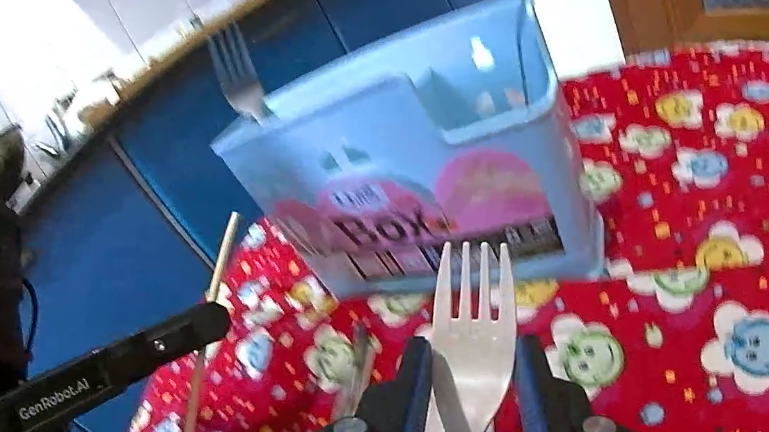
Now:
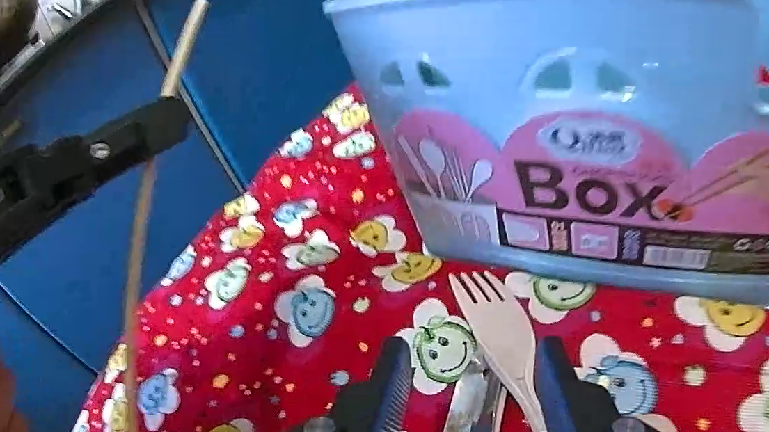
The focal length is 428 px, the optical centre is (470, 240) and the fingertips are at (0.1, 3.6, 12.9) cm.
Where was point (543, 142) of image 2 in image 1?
[337, 205]
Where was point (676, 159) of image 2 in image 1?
[413, 192]
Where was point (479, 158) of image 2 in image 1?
[319, 223]
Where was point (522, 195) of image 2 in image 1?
[353, 241]
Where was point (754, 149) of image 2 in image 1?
[464, 167]
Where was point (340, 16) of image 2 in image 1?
[223, 154]
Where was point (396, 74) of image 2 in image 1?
[260, 183]
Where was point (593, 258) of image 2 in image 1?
[418, 272]
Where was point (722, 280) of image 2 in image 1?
[532, 265]
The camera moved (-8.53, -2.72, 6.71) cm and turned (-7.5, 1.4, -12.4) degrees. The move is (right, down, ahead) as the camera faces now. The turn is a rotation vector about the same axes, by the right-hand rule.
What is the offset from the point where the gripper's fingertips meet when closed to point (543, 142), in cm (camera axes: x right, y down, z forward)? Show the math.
Match in image 1: (337, 205)
Lens distortion: small
With the camera's turn undone = (337, 205) rotated by (7.5, -1.4, 12.4) degrees = (339, 117)
Shift in x = 339 - 543 = -204 px
Pixels from centre = 339 - 470 = -131 px
Depth = (focal length * move right - pixels from centre * move ahead) / shift = (428 * (-8.53) - (-131) * 6.71) / (-204) = (-3650.84 - (-879.01)) / (-204) = -2771.83 / (-204) = 13.6 cm
Right of the camera = (x - centre x) * depth / focal length = (543 - 470) * 13.6 / 428 = 2.3 cm
Down from the camera = (y - centre y) * depth / focal length = (142 - 240) * 13.6 / 428 = -3.1 cm
From the fingertips = (right, down, depth) - fingertips = (2.3, -3.1, 13.6) - (0.1, 3.6, 12.9) = (2.2, -6.7, 0.7) cm
Is that point where the fingertips would close? no
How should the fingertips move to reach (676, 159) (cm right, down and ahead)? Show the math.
Match in image 1: (413, 192)
Lens distortion: too large to triangulate
Estimated depth ≈ 12.2 cm
Right of the camera ≈ 6.5 cm
Down from the camera ≈ -2.6 cm
From the fingertips = (right, down, depth) - fingertips = (6.5, -2.6, 12.2) - (0.1, 3.6, 12.9) = (6.4, -6.2, -0.7) cm
Is that point where the fingertips would close? no
